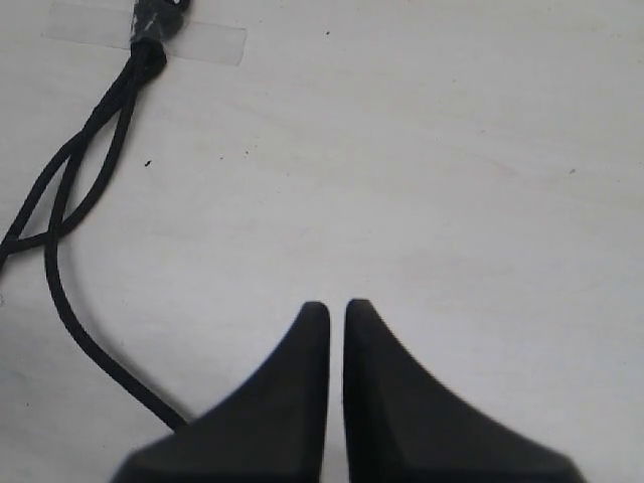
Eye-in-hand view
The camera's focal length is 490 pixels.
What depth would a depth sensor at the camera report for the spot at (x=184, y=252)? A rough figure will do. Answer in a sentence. It's about 29 cm away.
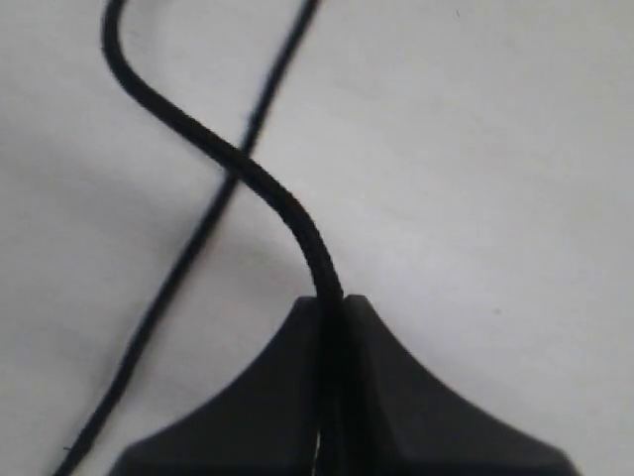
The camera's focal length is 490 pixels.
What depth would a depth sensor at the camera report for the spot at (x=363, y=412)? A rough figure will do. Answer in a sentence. It's about 7 cm away.
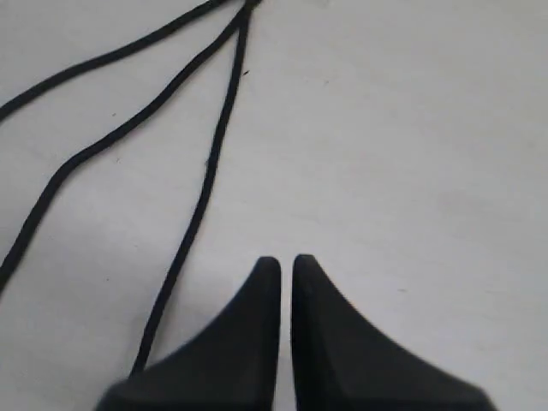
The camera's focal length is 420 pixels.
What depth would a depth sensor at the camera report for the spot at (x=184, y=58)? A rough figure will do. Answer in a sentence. It's about 32 cm away.
